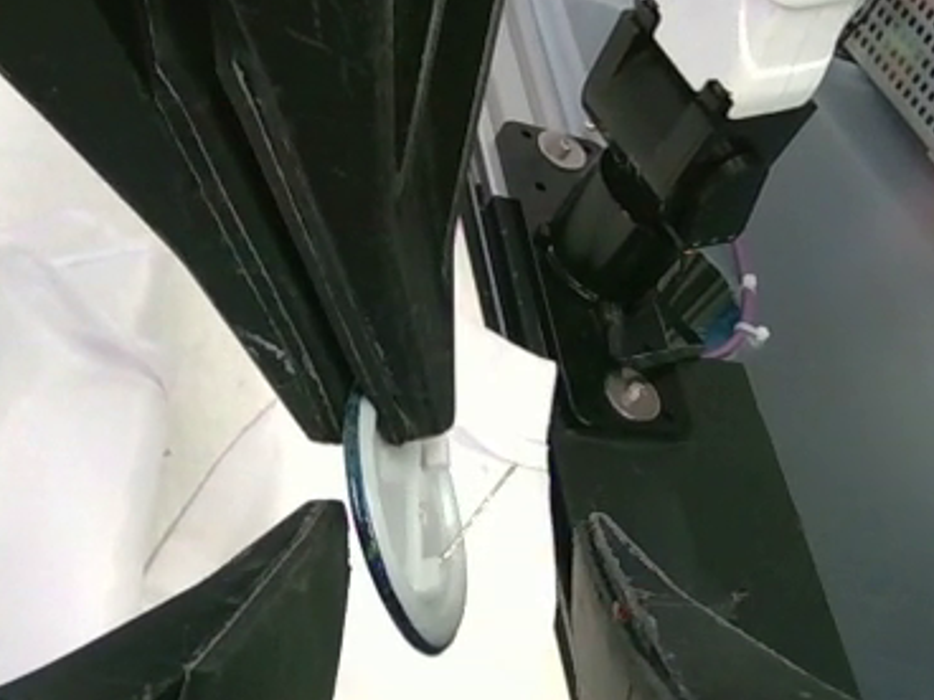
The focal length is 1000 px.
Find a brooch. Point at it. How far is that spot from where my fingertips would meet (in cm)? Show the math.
Where the fingertips would meet: pixel (456, 531), depth ≈ 14.9 cm
Brooch: pixel (407, 551), depth ≈ 13.8 cm
Ahead = object depth − fingertip depth = 13.8 − 14.9 = -1.1 cm
Right of the fingertips ≈ -0.6 cm
Down from the fingertips ≈ 0.2 cm
Total distance = √(ahead² + right² + down²) = √((-1.1)² + (-0.6)² + 0.2²) = 1.3 cm
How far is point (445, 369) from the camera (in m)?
0.143
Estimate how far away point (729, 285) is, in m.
0.567
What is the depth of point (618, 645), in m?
0.094
